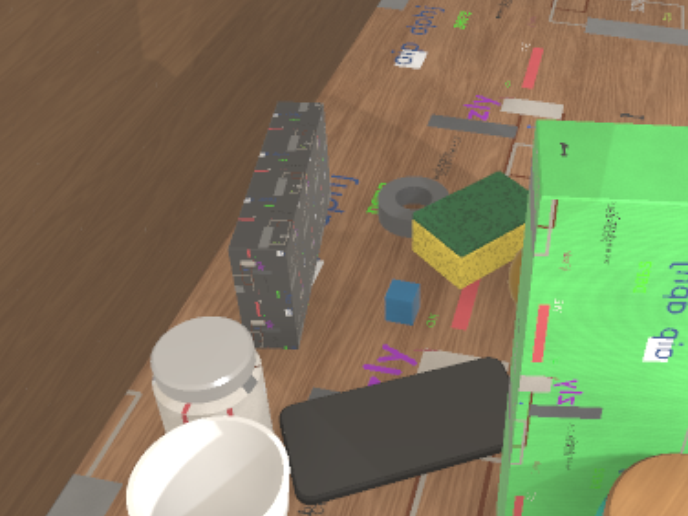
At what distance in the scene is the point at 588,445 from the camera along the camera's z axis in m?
0.391

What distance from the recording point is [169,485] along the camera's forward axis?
480 millimetres

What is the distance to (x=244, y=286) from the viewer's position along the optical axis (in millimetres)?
599

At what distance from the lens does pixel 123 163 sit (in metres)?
1.078

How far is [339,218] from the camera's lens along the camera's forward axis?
0.747m

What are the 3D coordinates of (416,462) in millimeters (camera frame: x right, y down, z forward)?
(46, 129, 547)

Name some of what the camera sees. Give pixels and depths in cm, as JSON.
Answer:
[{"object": "cup", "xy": [215, 504], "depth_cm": 50.7}, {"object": "sponge", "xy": [473, 229], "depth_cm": 66.3}, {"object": "phone", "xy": [396, 429], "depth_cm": 56.7}]

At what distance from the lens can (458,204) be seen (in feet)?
2.258

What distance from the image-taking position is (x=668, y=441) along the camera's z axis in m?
0.383

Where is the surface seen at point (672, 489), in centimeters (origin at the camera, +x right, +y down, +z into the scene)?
(14.4, 10.2, 36.5)

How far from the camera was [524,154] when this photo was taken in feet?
2.639

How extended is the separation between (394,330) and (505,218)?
126 millimetres

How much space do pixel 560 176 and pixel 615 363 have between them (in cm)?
9.3
